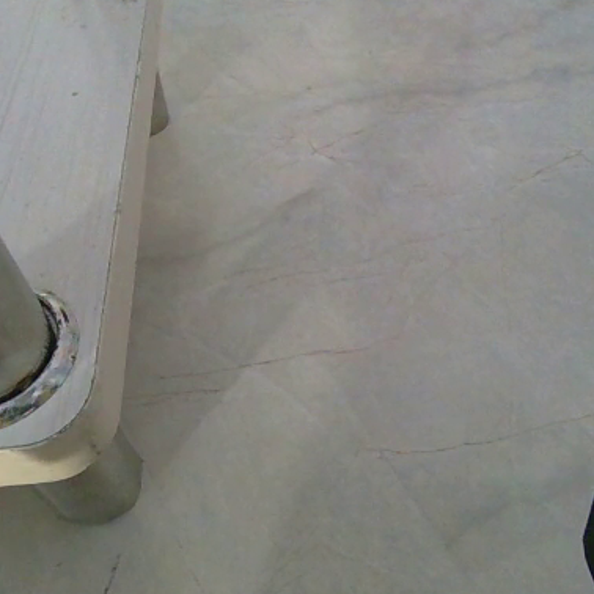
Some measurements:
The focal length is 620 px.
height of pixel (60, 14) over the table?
Its height is 6.5 centimeters.
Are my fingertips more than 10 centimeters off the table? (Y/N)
N.
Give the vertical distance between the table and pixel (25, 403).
Its height is 6.6 centimeters.
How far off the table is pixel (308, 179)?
Its height is 0.0 centimeters.
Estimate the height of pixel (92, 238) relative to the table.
Its height is 6.4 centimeters.
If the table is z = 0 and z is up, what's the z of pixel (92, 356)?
It's 6.4 centimeters up.
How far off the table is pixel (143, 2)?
It's 6.4 centimeters up.
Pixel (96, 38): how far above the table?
Its height is 6.4 centimeters.
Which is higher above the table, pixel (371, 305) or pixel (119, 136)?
It's pixel (119, 136).
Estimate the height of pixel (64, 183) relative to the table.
Its height is 6.4 centimeters.
